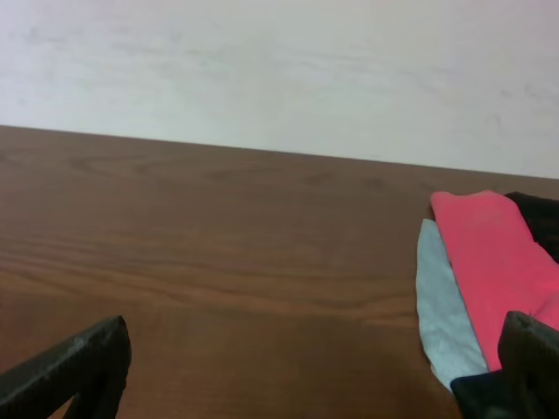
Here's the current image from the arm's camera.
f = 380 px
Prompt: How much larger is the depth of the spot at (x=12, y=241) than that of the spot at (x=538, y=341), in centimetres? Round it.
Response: roughly 31 centimeters

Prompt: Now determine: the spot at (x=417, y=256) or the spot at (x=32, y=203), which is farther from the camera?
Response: the spot at (x=32, y=203)

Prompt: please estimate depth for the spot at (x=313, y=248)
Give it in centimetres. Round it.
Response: roughly 40 centimeters

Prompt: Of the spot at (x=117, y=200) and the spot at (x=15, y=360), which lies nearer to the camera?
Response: the spot at (x=15, y=360)

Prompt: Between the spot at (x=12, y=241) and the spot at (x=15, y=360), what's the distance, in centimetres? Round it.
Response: roughly 15 centimeters

